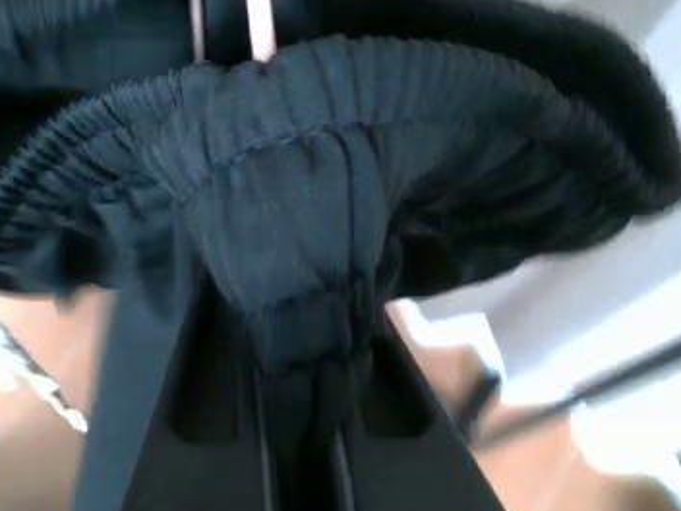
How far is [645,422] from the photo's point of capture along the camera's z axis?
42.67 inches

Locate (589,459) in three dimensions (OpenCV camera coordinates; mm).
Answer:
(444, 373, 1217)

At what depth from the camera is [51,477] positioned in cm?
100.1

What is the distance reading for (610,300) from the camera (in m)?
0.886

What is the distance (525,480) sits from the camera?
3.851ft

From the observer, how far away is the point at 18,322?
1.102 meters

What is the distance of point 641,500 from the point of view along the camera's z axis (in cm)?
120.1

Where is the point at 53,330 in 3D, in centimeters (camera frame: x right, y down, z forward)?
(-54.8, 14.3, 111.5)

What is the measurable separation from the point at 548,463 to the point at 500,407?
12.6 cm

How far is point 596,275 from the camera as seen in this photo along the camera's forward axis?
2.957ft

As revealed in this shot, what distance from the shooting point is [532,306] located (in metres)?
1.069

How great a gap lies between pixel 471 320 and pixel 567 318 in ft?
0.813

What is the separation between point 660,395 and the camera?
1.038m

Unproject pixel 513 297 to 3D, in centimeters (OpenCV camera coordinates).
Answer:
(28.6, 7.1, 112.2)
